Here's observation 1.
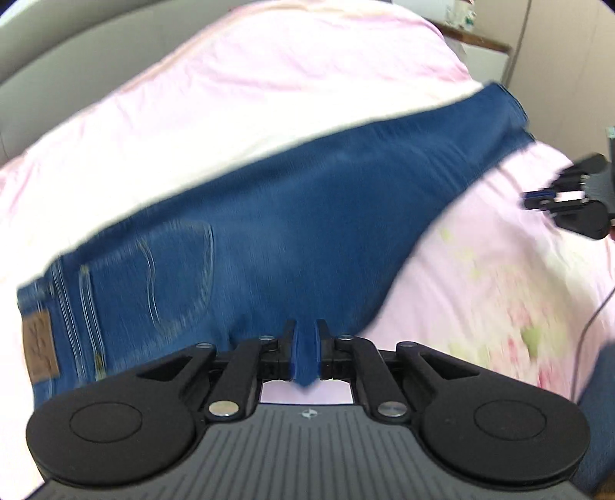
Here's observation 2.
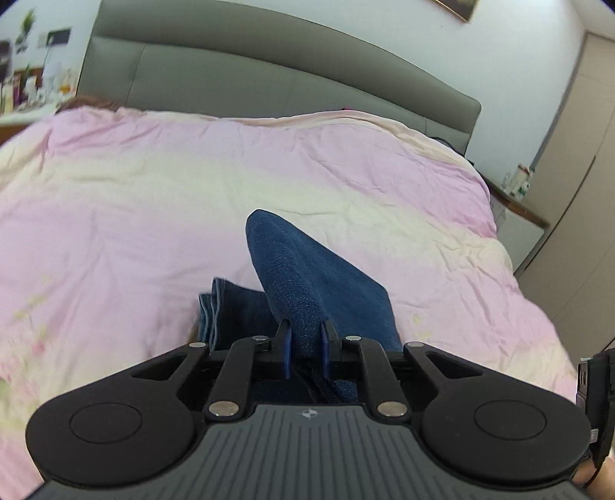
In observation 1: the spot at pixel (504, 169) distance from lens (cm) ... 38
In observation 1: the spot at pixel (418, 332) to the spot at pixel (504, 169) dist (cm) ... 33
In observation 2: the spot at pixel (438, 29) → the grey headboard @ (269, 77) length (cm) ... 102
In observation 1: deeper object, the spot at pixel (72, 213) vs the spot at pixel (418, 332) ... spot at pixel (72, 213)
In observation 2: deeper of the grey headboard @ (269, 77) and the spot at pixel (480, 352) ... grey headboard @ (269, 77)
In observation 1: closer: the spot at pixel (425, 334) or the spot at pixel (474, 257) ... spot at pixel (425, 334)
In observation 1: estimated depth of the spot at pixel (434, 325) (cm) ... 26
